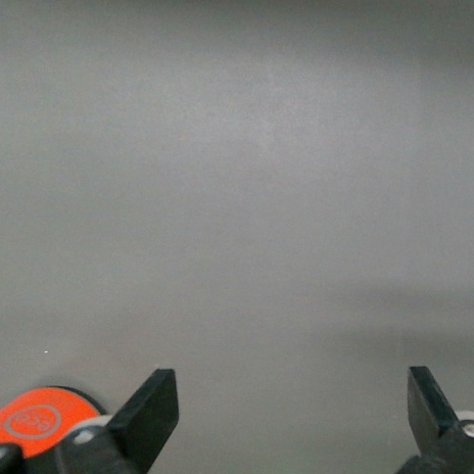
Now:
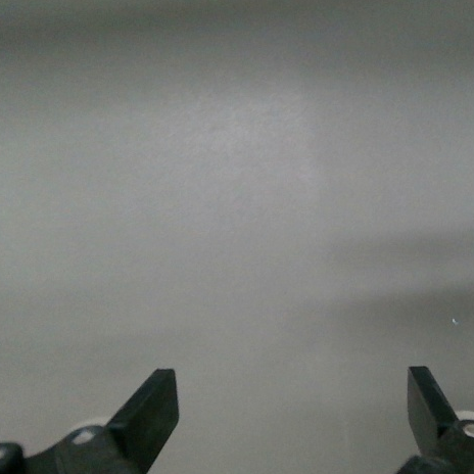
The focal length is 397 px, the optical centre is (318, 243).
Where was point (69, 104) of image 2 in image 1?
[239, 50]
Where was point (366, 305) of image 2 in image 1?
[436, 244]
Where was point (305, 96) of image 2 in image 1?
[422, 75]
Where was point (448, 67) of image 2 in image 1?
out of view
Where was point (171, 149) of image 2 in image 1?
[310, 98]
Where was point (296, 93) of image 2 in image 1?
[415, 71]
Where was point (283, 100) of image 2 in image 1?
[404, 75]
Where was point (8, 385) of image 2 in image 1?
[138, 264]
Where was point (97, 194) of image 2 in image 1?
[245, 123]
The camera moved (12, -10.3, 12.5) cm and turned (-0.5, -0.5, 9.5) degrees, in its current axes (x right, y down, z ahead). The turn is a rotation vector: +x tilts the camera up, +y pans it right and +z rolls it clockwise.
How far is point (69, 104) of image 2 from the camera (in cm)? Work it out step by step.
In image 1: (239, 50)
Lens distortion: small
Without the rotation = (239, 50) rotated by (0.5, 0.5, -9.5) degrees = (211, 62)
Shift in x = 211 - 69 = 142 px
Pixels from centre = 211 - 318 = -107 px
Depth = (focal length * move right - pixels from centre * move ahead) / shift = (397 * 12 - (-107) * 12.5) / 142 = (4764 - (-1337.5)) / 142 = 6101.5 / 142 = 43.0 cm
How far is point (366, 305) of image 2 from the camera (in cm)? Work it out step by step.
In image 1: (436, 244)
Lens distortion: small
Without the rotation = (436, 244) rotated by (0.5, 0.5, -9.5) degrees = (438, 221)
Shift in y = 221 - 305 = -84 px
Pixels from centre = 221 - 243 = -22 px
Depth = (focal length * move down - pixels from centre * move ahead) / shift = (397 * (-10.3) - (-22) * 12.5) / (-84) = (-4089.1 - (-275)) / (-84) = -3814.1 / (-84) = 45.4 cm
